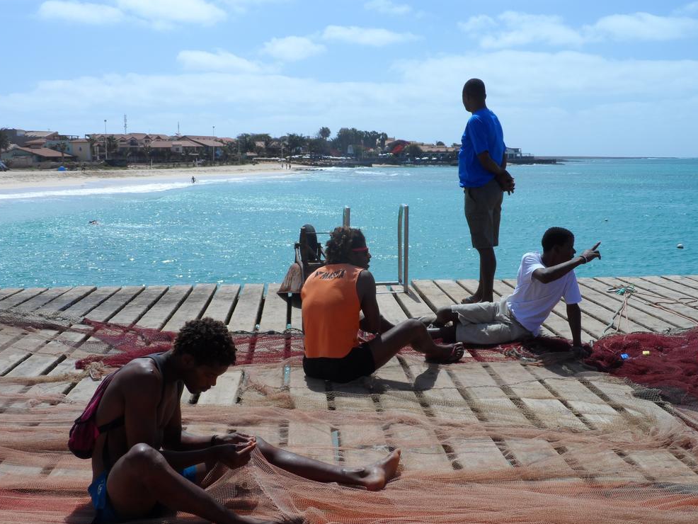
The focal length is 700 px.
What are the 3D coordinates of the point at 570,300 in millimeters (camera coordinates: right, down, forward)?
(1646, 287, 5223)

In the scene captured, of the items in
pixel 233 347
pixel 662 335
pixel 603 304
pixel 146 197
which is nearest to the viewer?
pixel 233 347

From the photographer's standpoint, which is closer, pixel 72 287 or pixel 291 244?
pixel 72 287

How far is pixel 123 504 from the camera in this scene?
2.67m

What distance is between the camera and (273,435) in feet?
12.4

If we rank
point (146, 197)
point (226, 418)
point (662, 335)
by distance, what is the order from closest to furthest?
point (226, 418) → point (662, 335) → point (146, 197)

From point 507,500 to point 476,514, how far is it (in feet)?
0.64

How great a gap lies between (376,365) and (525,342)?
1.44 metres

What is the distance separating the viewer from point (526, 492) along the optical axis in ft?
9.71

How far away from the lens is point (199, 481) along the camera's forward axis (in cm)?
293

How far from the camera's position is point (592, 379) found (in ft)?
15.4

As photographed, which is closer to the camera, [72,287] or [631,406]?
[631,406]

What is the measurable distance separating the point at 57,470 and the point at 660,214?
42.9 meters

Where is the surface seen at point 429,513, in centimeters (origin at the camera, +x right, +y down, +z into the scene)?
(32, 100, 279)

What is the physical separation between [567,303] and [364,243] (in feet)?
5.36

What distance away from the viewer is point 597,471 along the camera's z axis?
3.29 meters

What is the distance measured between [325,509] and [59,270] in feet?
58.4

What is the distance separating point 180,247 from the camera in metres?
24.3

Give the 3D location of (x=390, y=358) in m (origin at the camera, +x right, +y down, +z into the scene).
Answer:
(0.29, 0.67, 4.88)

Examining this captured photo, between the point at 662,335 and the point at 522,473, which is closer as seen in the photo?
the point at 522,473

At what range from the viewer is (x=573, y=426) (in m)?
3.90

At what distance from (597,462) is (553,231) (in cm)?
224

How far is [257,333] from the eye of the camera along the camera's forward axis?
5.90 metres
